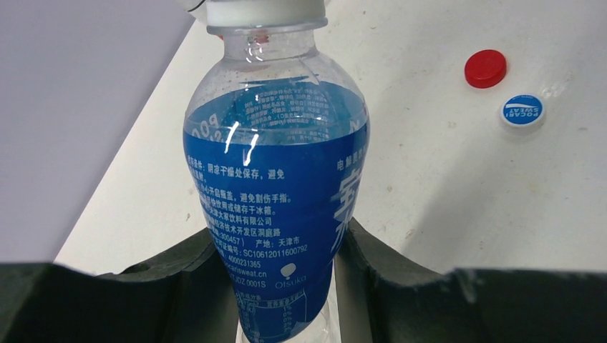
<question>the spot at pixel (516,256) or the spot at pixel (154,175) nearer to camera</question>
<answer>The spot at pixel (516,256).</answer>
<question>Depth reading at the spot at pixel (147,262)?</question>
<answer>80mm.</answer>
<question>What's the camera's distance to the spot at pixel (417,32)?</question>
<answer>318mm.</answer>
